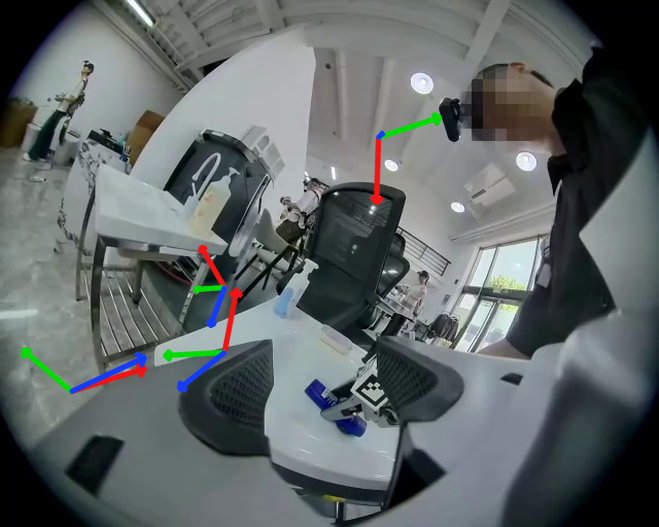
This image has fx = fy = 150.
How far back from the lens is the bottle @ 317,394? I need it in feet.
1.0 feet.
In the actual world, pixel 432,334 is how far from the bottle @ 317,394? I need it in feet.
I get 18.4 feet.
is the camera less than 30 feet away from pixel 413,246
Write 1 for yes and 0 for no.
1
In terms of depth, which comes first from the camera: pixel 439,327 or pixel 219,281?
That's pixel 219,281.
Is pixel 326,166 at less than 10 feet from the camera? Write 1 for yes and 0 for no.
0
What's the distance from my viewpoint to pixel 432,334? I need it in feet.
That's 13.8 feet.
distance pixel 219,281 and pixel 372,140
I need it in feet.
23.4 feet
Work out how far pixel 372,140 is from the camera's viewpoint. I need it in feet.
17.1 feet, roughly.
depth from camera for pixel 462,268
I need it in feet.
Approximately 15.4 feet.
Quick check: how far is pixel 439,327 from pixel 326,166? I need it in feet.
It comes to 25.1 feet.
